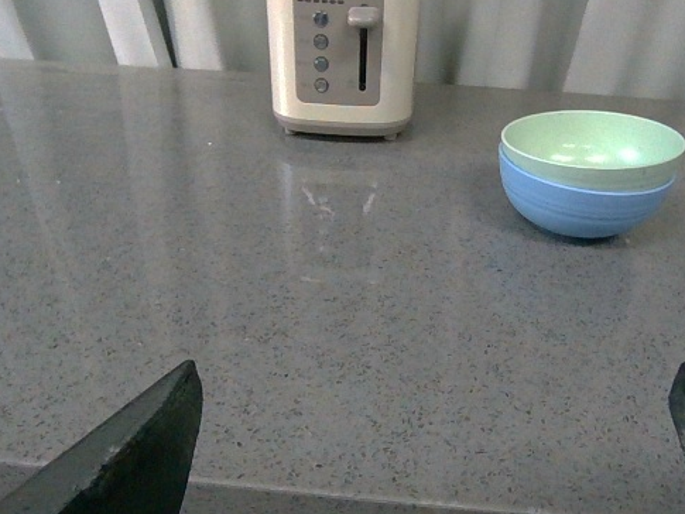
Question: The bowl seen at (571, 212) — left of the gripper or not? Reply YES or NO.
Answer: NO

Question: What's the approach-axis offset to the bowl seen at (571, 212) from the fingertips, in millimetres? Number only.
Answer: 291

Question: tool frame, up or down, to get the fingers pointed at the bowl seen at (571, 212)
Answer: down

